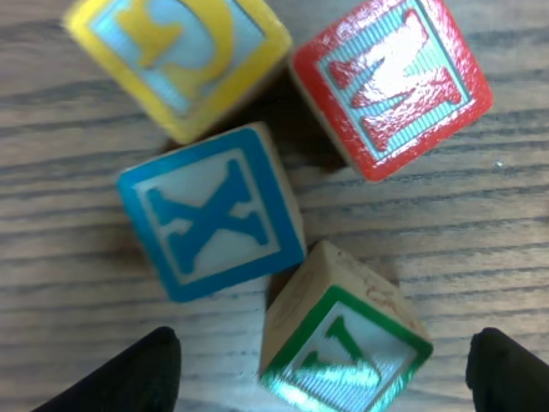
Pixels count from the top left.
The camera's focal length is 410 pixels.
the surface at (x=271, y=352) → the surface at (x=220, y=304) length (millimetres) ... 31
the surface at (x=101, y=105) → the surface at (x=26, y=124) length (millimetres) ... 20
the surface at (x=398, y=222) → the surface at (x=482, y=348) length (millimetres) ... 40
nearer of the surface at (x=398, y=222) and the surface at (x=482, y=348) ... surface at (x=482, y=348)
the surface at (x=101, y=105) distance from lens (millimetres) ... 109
depth of the surface at (x=271, y=352) (millimetres) ... 93
